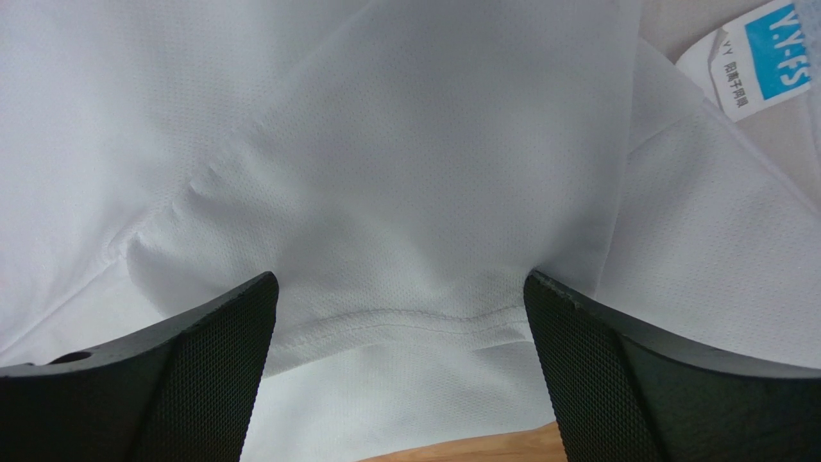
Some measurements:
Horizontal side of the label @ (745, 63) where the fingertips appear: left
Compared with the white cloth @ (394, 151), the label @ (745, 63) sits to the right in the photo.
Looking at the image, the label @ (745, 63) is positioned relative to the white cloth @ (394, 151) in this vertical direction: up.
